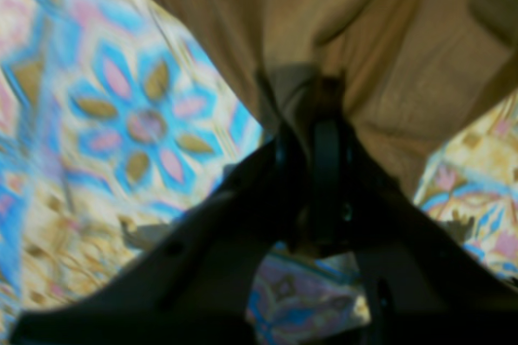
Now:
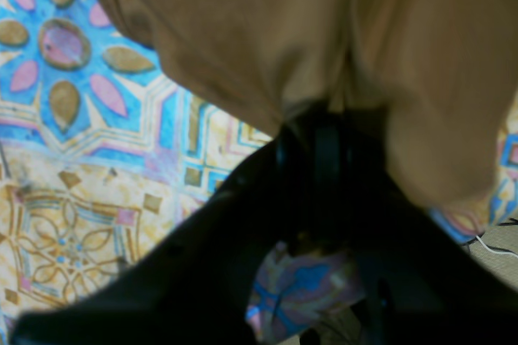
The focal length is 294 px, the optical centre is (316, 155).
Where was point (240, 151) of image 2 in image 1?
hidden
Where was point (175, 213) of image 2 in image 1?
hidden
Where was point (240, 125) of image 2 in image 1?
hidden
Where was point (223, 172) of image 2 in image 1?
hidden
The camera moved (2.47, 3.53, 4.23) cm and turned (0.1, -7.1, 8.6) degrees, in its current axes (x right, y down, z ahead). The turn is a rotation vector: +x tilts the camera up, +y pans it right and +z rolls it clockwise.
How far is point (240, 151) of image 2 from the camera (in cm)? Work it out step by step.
In image 1: hidden, so can't triangulate
Depth by eye: about 10.7 cm
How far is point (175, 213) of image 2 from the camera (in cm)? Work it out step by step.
In image 1: hidden, so can't triangulate
Depth by eye: about 11.5 cm
